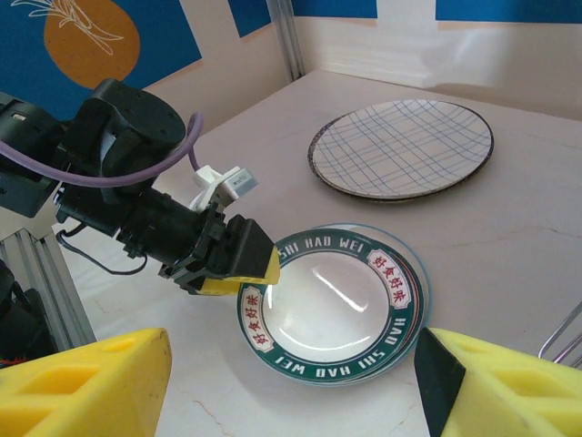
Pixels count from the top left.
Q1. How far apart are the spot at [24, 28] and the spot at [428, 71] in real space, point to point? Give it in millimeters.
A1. 708mm

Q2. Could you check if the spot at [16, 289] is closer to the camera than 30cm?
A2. no

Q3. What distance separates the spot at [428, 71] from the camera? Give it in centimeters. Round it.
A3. 68cm

